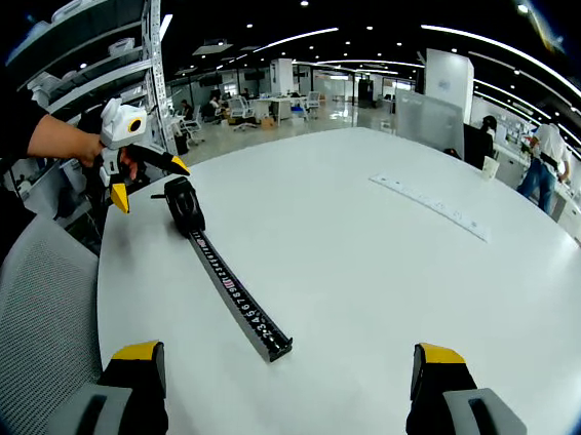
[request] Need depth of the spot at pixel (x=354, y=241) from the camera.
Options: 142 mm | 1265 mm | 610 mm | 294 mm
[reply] 294 mm
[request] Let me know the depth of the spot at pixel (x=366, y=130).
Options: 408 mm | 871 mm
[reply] 871 mm
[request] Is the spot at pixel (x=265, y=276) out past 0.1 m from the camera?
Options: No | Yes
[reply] Yes
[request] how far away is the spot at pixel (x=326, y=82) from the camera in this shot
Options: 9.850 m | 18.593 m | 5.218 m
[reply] 5.218 m
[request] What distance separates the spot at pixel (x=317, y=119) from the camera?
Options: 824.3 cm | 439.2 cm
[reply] 439.2 cm
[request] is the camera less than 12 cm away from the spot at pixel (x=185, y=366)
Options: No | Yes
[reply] No
